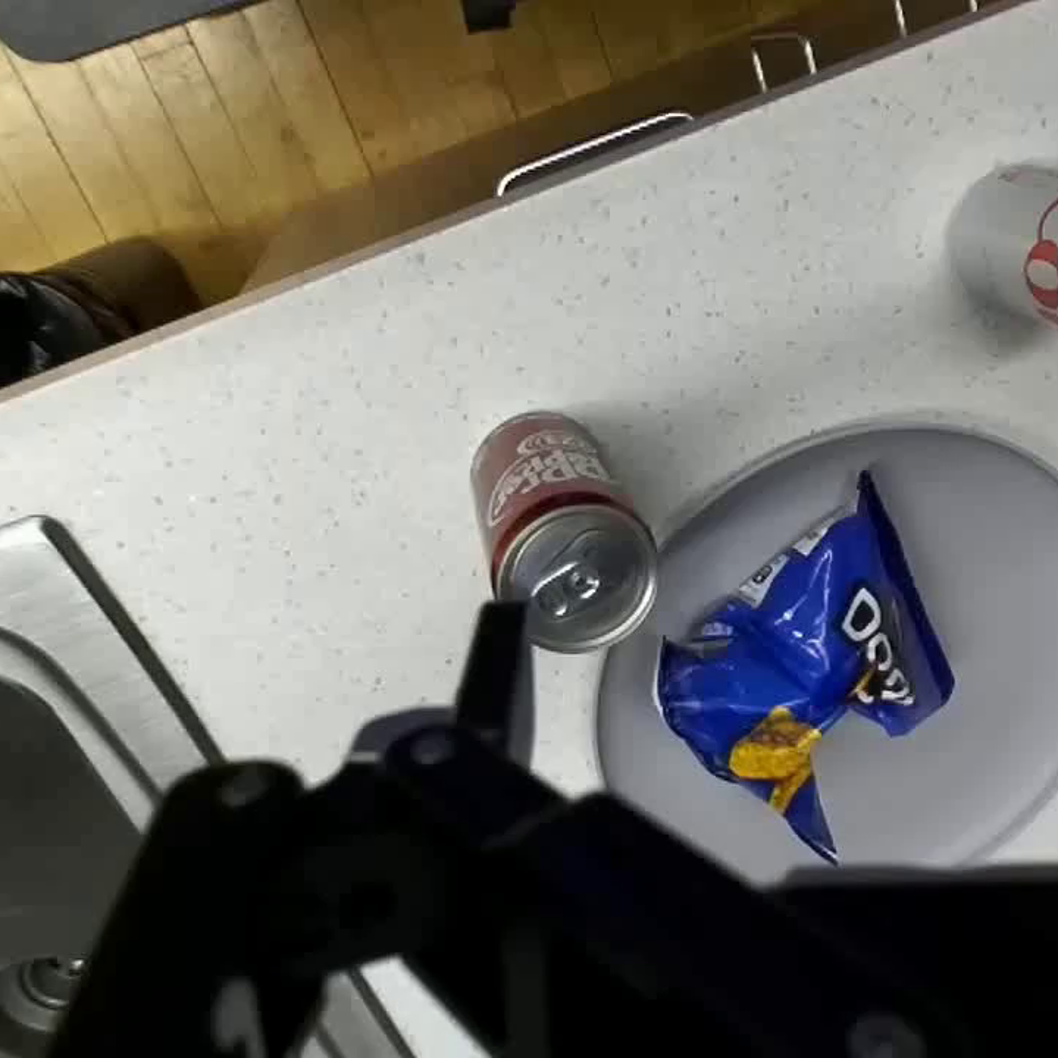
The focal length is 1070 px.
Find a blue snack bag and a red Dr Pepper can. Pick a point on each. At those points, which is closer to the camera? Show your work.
Blue snack bag: at (816, 648), depth ~ 44.3 cm
Red Dr Pepper can: at (567, 538), depth ~ 34.7 cm
Comparison: 34.7 < 44.3
Closer: red Dr Pepper can
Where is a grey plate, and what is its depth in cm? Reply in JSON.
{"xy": [926, 795], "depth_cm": 55.2}
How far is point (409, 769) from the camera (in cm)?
10.8
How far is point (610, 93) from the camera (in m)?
1.170
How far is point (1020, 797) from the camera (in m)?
0.560
